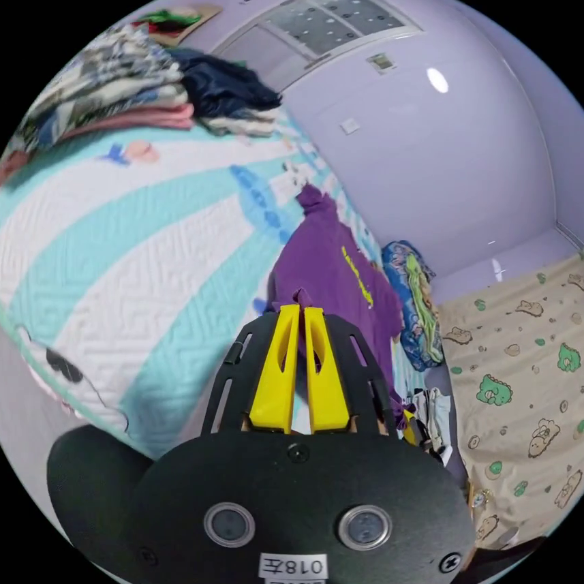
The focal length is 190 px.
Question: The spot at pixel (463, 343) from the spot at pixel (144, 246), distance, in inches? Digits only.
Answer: 62.2

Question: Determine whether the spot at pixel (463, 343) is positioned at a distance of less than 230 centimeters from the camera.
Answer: Yes

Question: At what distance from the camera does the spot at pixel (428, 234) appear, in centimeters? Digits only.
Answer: 131.7

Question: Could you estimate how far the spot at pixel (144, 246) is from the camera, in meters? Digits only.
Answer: 0.160

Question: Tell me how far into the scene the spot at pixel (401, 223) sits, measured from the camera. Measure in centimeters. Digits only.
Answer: 134.2

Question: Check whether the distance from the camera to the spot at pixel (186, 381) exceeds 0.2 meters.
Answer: No

